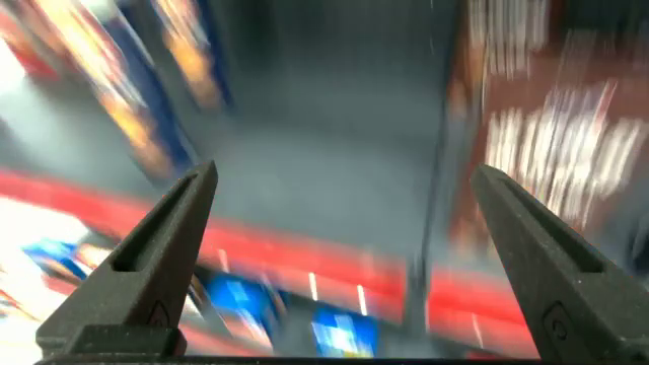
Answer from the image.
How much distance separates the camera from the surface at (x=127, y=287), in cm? 7.0 centimeters
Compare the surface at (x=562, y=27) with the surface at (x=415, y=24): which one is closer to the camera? The surface at (x=562, y=27)
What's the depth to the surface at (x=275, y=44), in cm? 51.7 centimeters
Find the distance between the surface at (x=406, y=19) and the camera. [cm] 43.0 centimeters
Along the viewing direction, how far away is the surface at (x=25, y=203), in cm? 43.1 centimeters
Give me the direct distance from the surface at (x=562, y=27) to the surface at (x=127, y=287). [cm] 43.9 centimeters
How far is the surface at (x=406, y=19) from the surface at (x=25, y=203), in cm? 55.2 centimeters
